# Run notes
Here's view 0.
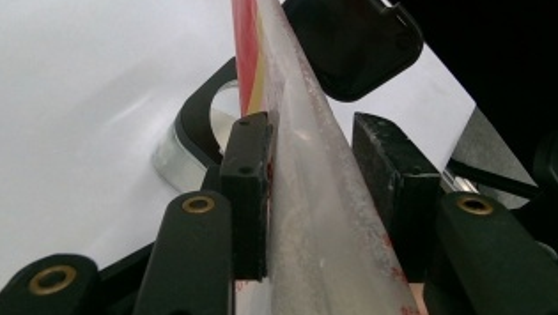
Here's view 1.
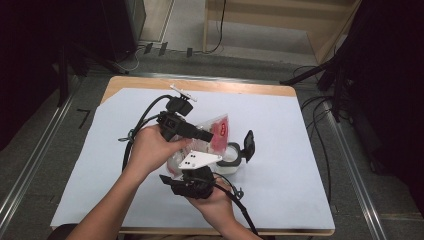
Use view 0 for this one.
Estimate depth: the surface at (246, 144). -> 9.3 centimeters
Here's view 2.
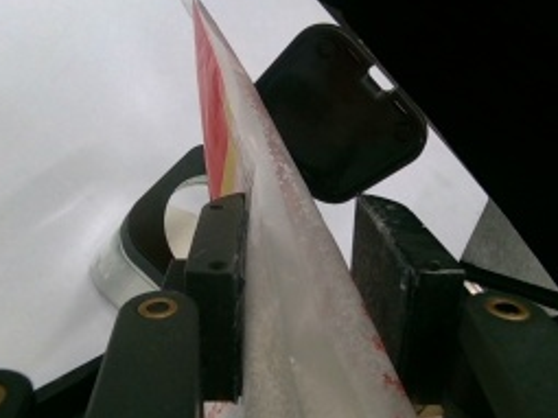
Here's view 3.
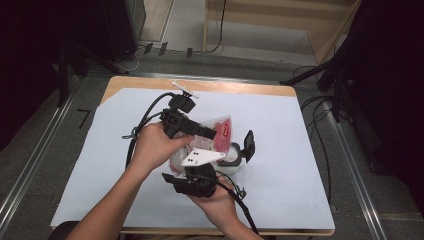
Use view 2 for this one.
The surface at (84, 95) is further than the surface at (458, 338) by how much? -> 22.0 centimeters
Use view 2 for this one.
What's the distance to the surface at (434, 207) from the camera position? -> 43.6 centimeters
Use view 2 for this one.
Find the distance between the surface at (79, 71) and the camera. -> 30.2 centimeters
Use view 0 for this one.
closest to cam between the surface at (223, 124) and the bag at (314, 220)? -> the bag at (314, 220)
